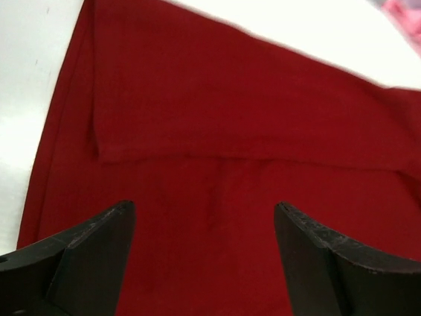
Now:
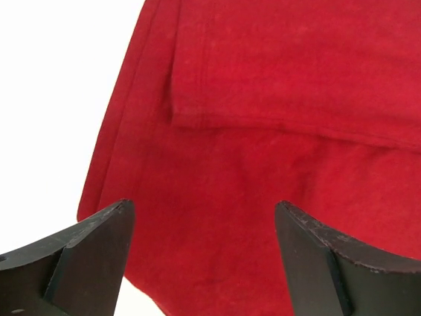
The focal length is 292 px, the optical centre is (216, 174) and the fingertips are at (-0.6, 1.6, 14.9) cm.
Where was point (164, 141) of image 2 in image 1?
[92, 177]
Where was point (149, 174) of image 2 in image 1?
[81, 205]
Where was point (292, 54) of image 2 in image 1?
[188, 97]
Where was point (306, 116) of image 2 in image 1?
[207, 143]
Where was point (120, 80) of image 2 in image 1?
[46, 130]
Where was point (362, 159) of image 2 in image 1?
[253, 171]
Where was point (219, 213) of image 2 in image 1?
[148, 231]
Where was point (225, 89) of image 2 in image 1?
[139, 128]
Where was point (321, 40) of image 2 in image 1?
[208, 86]
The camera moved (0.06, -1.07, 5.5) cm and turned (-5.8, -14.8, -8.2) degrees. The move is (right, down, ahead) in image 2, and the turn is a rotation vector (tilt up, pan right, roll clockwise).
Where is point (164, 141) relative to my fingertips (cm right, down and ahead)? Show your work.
Same point in image 1: (92, 177)
Lens distortion: small, but the shift is too small to rely on once the turn is undone
Depth ≈ 21.3 cm
Right of the camera = (x - centre x) × depth / focal length = (164 - 216) × 21.3 / 292 = -3.8 cm
Down from the camera = (y - centre y) × depth / focal length = (141 - 174) × 21.3 / 292 = -2.4 cm
From the fingertips = (right, down, depth) - fingertips = (-3.8, -2.4, 21.3) - (-0.6, 1.6, 14.9) = (-3.2, -4.0, 6.4) cm
Between the fingers? no
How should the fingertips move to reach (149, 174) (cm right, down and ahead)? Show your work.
Same point in image 1: (81, 205)
Lens distortion: small, but the shift is too small to rely on once the turn is undone
Depth ≈ 21.3 cm
Right of the camera = (x - centre x) × depth / focal length = (149 - 216) × 21.3 / 292 = -4.9 cm
Down from the camera = (y - centre y) × depth / focal length = (174 - 174) × 21.3 / 292 = 0.0 cm
From the fingertips = (right, down, depth) - fingertips = (-4.9, 0.0, 21.3) - (-0.6, 1.6, 14.9) = (-4.3, -1.6, 6.4) cm
Between the fingers? no
